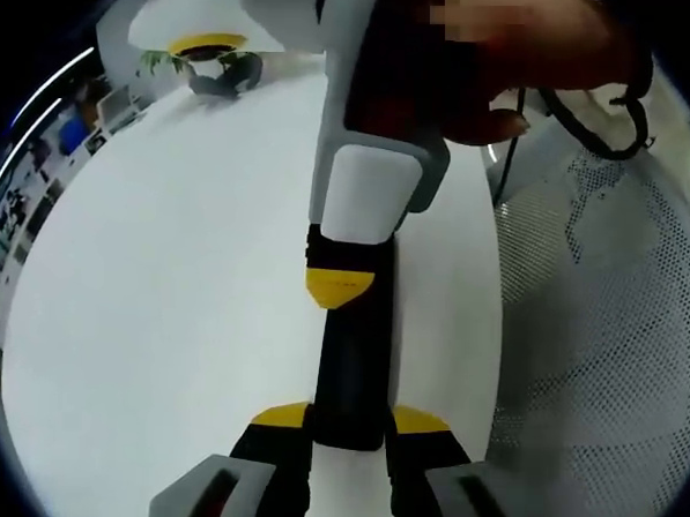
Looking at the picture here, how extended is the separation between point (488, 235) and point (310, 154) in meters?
0.192

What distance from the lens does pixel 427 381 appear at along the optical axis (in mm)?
122

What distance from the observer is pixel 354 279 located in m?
0.099

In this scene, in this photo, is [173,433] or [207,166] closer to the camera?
[173,433]

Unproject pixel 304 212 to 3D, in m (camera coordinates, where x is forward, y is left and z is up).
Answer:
(0.196, 0.033, 0.038)

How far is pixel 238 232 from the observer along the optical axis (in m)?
0.188

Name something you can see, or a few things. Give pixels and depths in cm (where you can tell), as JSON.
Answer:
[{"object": "white table", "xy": [167, 287], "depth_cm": 16.2}, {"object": "black remote", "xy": [349, 364], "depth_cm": 11.2}, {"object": "potted plant", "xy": [207, 70]}]

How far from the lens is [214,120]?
334 millimetres

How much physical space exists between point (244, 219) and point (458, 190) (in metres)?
0.195

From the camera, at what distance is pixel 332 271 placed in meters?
0.095

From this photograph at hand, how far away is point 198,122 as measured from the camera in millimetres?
342

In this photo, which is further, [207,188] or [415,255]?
[207,188]

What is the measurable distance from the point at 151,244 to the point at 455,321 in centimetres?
27.4

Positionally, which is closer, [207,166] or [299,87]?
[207,166]

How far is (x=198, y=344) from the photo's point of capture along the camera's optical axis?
0.453 ft

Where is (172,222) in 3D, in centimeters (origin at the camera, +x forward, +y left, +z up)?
(20.1, 17.4, 4.2)

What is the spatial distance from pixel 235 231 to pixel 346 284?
13.1 centimetres

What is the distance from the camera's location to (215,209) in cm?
20.5
